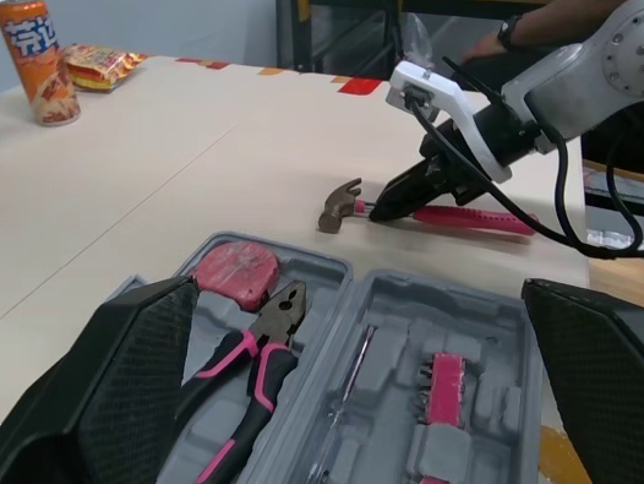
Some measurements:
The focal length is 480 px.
<question>Is distance camera to point [103, 200] smaller than 30 cm?
(1) Yes
(2) No</question>
<answer>(2)</answer>
<question>I'd like the distance from the camera to point [383, 435].
(1) 69.3 cm
(2) 114.4 cm
(3) 42.0 cm
(4) 25.5 cm</question>
<answer>(4)</answer>
<question>Say the depth of point [244, 472].
(1) 43.3 cm
(2) 6.9 cm
(3) 12.7 cm
(4) 23.5 cm</question>
<answer>(4)</answer>
<question>Which sits closer to the camera, point [306, 286] or point [307, 230], in this frame?
(1) point [307, 230]
(2) point [306, 286]</question>
<answer>(2)</answer>
<question>I want to know how far point [207, 455] is from the camera.
(1) 13.4 cm
(2) 7.5 cm
(3) 24.2 cm
(4) 4.1 cm</question>
<answer>(3)</answer>
<question>How far off is point [69, 71] from whoever took this picture?
(1) 13.0 cm
(2) 38.6 cm
(3) 66.4 cm
(4) 22.4 cm</question>
<answer>(3)</answer>
<question>How far would I have to move to get from point [306, 286] to point [69, 71] in a straight line?
(1) 53.7 cm
(2) 230.4 cm
(3) 111.2 cm</question>
<answer>(1)</answer>
